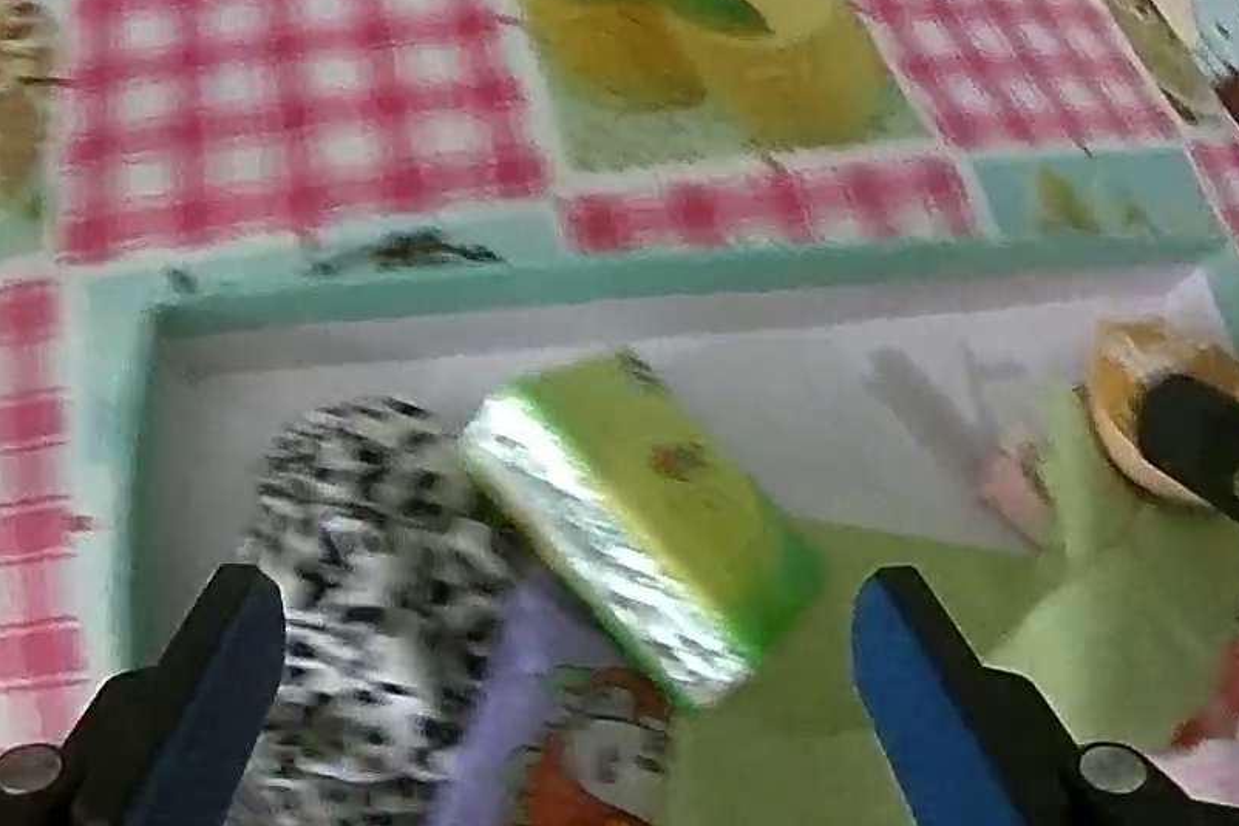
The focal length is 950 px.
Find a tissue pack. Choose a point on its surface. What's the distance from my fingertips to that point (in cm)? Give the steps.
Where the fingertips would meet: pixel (559, 582), depth ≈ 13.1 cm
Tissue pack: pixel (637, 525), depth ≈ 15.2 cm
Forward = object depth - fingertip depth = 15.2 - 13.1 = 2.1 cm
Right of the fingertips ≈ 1.3 cm
Down from the fingertips ≈ -0.4 cm
Straight-line distance = √(forward² + right² + down²) = √(2.1² + 1.3² + (-0.4)²) = 2.5 cm
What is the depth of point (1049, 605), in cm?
15.4
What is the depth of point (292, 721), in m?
0.14
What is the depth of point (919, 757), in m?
0.09
